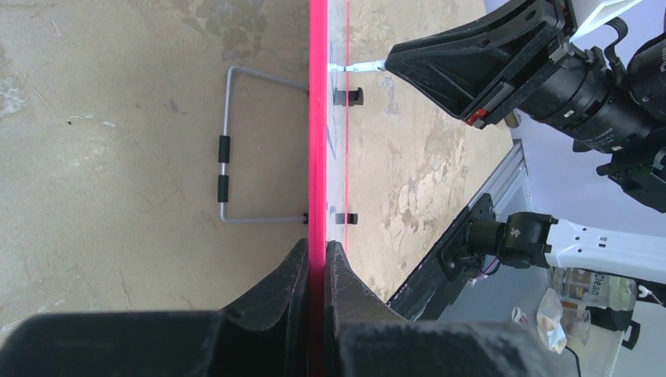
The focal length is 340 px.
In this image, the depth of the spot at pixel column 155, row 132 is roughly 0.29m.
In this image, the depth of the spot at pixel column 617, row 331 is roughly 1.18m.
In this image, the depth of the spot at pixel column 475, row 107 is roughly 0.28m.
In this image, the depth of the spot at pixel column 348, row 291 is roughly 0.09m.
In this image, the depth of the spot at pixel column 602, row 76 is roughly 0.25m.
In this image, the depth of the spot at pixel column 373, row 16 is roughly 0.46m.
